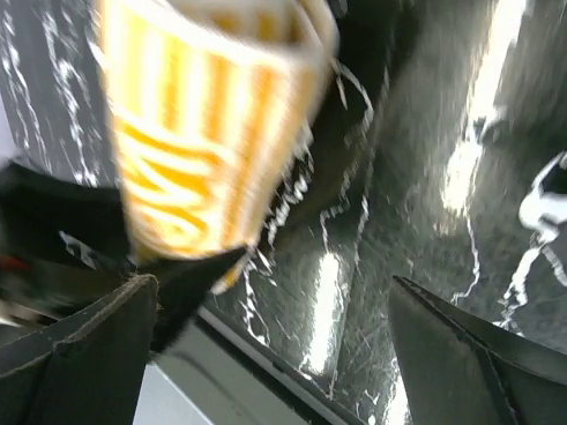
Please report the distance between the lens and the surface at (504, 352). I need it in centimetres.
8.3 cm
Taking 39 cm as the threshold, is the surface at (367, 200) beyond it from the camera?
No
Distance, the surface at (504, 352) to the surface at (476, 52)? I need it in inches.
4.7 in
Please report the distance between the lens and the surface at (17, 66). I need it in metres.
0.521 m
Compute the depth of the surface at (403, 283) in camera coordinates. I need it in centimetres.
13.4 cm
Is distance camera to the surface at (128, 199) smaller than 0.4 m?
Yes
